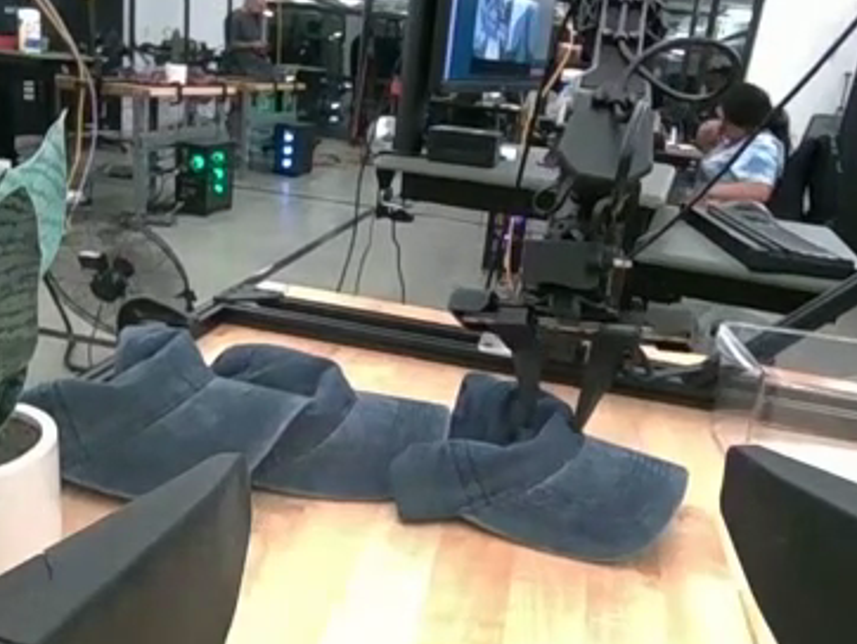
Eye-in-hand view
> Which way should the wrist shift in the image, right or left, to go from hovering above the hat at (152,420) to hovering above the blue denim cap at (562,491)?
right
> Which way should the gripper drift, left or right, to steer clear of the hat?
right
